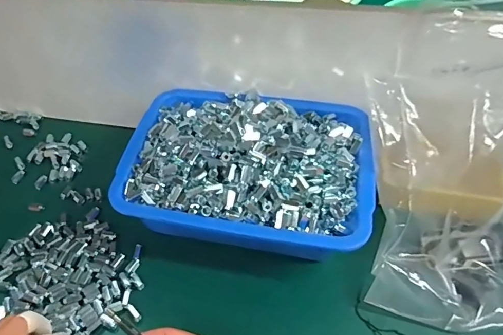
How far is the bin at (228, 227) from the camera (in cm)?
53.3
